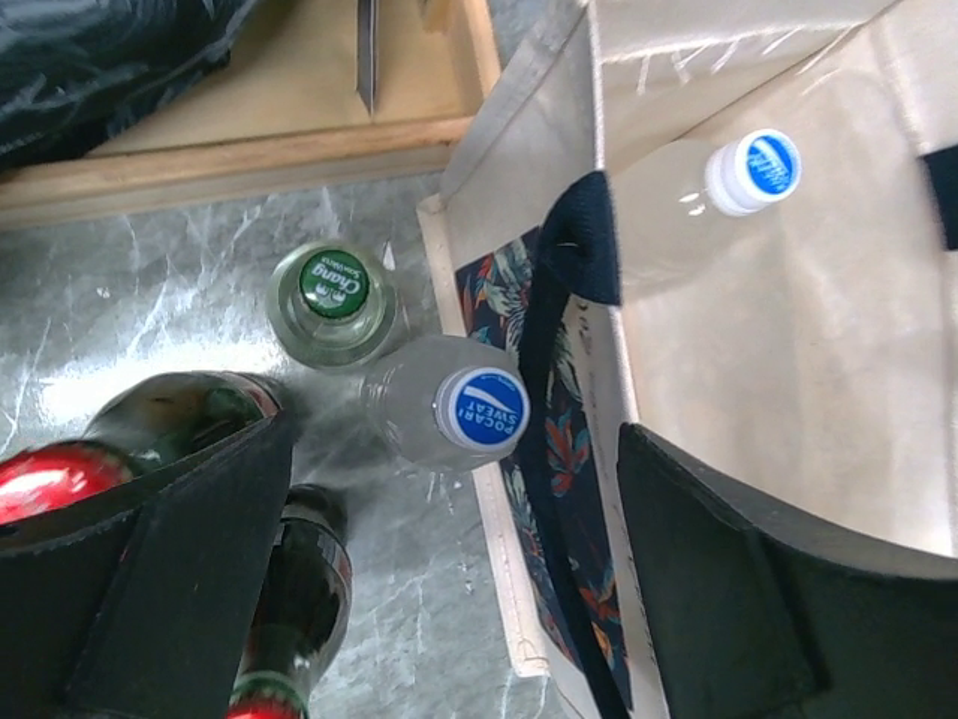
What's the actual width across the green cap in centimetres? around 2.6 cm
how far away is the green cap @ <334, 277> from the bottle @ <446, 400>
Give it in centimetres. around 7.0 cm
